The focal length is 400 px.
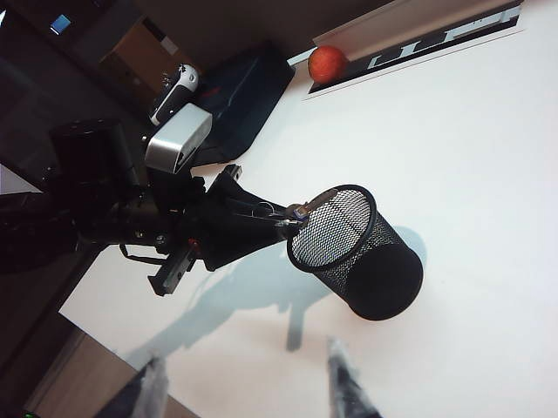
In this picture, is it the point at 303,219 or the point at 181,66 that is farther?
the point at 181,66

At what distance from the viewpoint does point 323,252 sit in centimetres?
37.6

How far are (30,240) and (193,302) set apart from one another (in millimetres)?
290

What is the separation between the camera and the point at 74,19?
2983 millimetres

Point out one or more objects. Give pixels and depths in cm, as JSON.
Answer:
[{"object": "basket", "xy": [367, 261], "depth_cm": 32.8}]

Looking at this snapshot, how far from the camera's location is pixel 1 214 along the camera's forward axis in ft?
1.108

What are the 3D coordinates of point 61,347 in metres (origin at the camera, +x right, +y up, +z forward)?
(-1.454, -0.911, 2.601)

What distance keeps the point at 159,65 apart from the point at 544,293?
321.4 cm

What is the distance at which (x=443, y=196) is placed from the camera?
1.349 feet

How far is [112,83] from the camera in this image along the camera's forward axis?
10.240 feet

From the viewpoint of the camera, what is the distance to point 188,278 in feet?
2.123

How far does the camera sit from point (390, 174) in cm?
48.3

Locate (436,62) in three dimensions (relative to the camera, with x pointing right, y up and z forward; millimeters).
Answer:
(215, 206, 564)

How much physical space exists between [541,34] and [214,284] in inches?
20.74

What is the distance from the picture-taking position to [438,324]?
0.333 metres

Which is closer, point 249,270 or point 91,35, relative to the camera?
point 249,270

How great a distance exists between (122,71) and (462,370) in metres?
3.230

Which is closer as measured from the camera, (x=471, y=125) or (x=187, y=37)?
(x=471, y=125)
